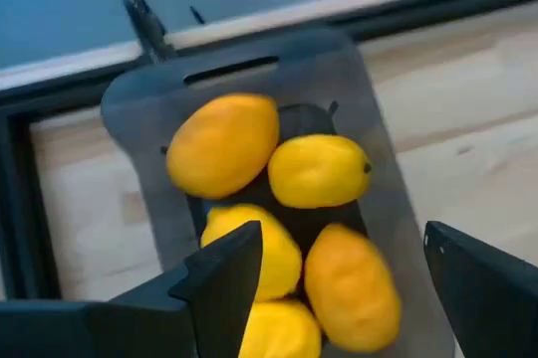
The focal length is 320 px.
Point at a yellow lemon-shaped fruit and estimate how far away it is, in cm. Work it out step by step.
Position in the image: (223, 143)
Edges: (181, 187), (271, 98)
Span in the image = √((271 − 181)² + (187 − 98)²) = 127 px
Physical span ≈ 8.0 cm
Distance from the camera = focal length × physical span / span in the image = 320 × 8.0 / 127 = 20.2 cm
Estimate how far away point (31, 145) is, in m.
0.234
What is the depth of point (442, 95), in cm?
26.3
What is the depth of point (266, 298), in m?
0.193
